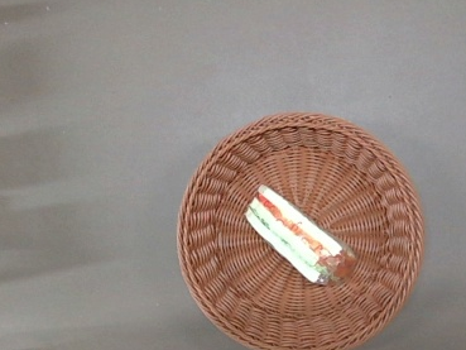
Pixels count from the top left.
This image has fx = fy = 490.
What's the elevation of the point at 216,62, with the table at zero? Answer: roughly 0 cm
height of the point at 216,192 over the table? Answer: roughly 2 cm
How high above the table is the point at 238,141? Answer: roughly 5 cm
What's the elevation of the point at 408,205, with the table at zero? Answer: roughly 6 cm
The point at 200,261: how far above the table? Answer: roughly 3 cm
